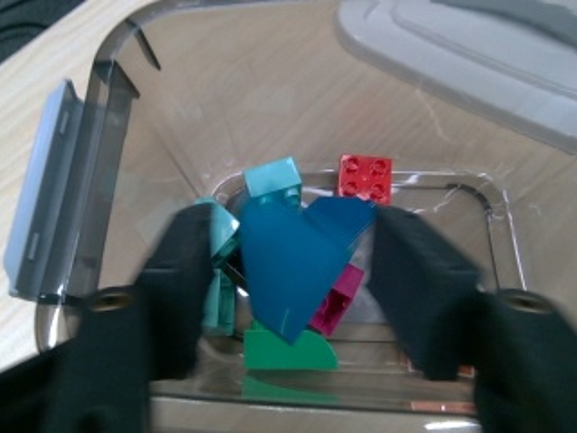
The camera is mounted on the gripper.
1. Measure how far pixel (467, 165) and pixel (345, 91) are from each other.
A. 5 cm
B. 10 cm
B
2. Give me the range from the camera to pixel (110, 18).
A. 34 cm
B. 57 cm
A
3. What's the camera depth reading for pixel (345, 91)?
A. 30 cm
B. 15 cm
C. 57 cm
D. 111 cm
A
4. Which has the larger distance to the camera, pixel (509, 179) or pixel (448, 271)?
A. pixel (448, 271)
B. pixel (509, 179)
B
